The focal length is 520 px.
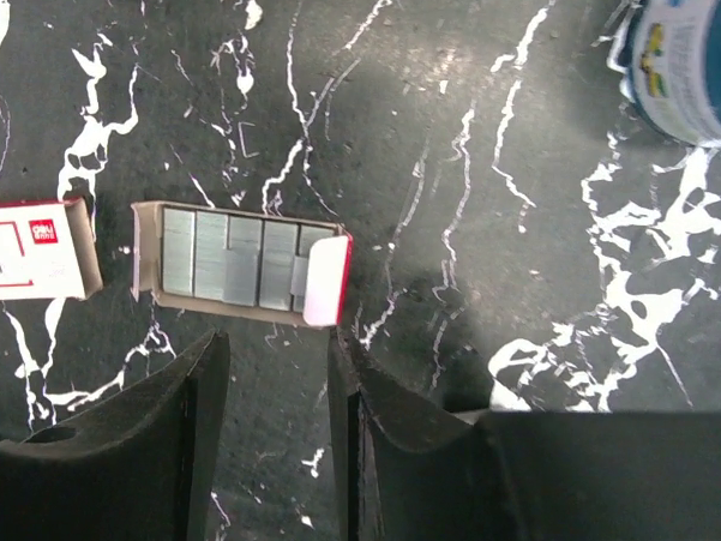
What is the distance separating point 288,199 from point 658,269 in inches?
5.49

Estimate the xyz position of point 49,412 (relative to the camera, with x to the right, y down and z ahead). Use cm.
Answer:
(-14.5, 6.6, 22.7)

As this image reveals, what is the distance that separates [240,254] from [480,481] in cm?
16.5

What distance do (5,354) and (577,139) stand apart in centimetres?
25.1

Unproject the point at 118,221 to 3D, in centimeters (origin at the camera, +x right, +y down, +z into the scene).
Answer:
(-9.7, -2.0, 19.8)

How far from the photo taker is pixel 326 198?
195 millimetres

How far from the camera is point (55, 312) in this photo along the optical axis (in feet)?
0.690

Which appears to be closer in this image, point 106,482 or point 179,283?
point 106,482

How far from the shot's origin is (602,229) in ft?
0.654

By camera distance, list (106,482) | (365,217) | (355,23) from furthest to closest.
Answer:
(365,217) → (355,23) → (106,482)

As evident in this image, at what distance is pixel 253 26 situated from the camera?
0.176 metres

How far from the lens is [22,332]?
0.213 metres

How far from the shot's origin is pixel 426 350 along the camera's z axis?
0.706ft

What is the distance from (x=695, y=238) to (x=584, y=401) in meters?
0.074

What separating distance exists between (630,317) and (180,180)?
0.180 meters

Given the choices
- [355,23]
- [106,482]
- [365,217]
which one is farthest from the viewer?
[365,217]

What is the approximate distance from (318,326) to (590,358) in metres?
0.109

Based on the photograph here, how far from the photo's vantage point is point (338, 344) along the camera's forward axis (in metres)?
0.128

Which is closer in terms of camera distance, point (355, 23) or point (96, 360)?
point (355, 23)

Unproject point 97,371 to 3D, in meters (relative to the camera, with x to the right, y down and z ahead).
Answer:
(-0.117, 0.045, 0.219)

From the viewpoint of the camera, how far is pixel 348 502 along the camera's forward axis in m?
0.094

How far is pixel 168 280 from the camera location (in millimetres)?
195

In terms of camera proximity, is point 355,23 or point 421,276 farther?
point 421,276
